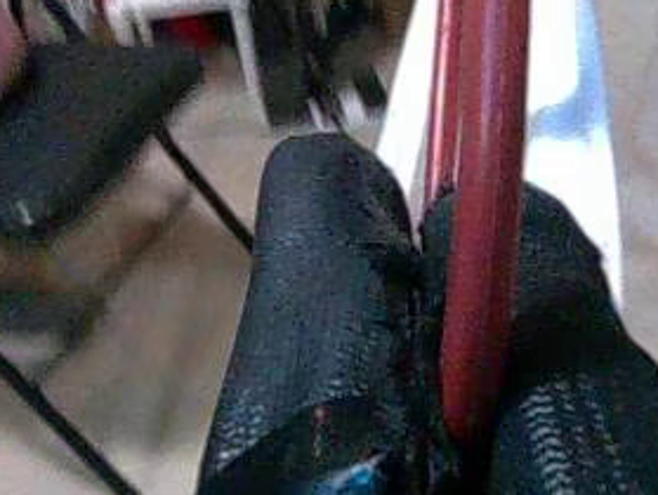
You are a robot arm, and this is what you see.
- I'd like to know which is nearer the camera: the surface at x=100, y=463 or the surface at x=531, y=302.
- The surface at x=531, y=302
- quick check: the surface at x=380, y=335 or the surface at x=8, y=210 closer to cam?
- The surface at x=380, y=335
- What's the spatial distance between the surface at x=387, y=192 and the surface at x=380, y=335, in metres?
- 0.024 m
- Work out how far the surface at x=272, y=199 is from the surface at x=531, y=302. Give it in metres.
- 0.026 m
